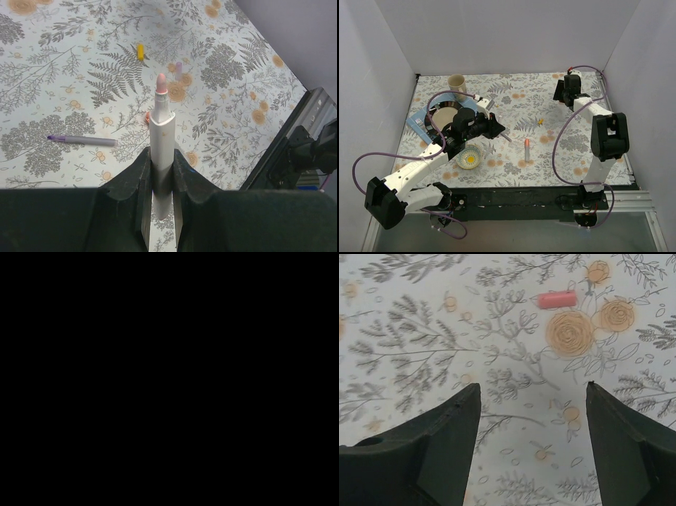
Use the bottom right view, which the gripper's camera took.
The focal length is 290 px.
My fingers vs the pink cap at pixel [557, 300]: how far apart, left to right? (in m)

Probably 0.018 metres right.

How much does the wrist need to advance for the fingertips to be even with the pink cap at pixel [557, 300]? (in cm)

10.5 centimetres along the approach axis.

